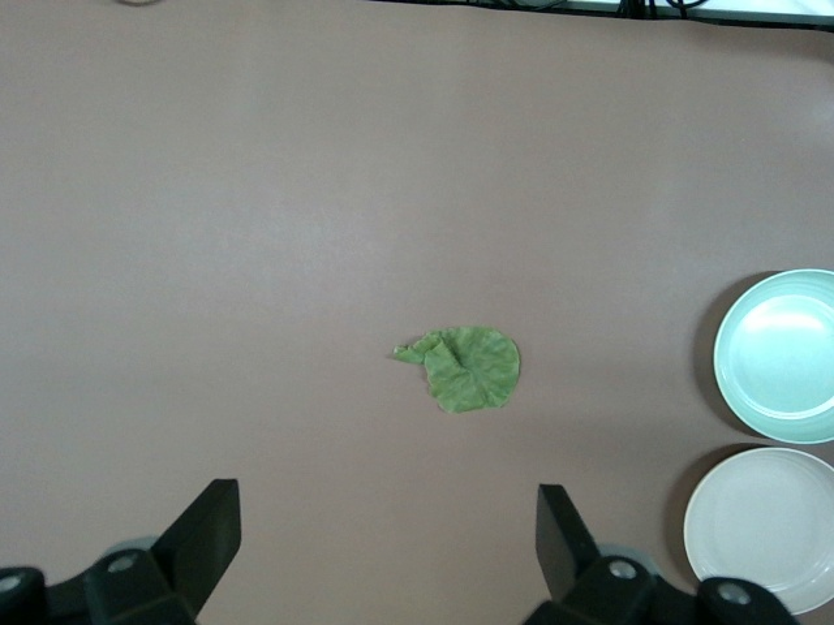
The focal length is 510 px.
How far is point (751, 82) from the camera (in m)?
0.582
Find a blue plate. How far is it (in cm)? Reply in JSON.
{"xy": [774, 341], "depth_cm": 58.4}
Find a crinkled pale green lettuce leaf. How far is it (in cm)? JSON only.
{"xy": [471, 361], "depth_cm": 60.8}
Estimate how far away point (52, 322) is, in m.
0.651
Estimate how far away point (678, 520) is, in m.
0.608
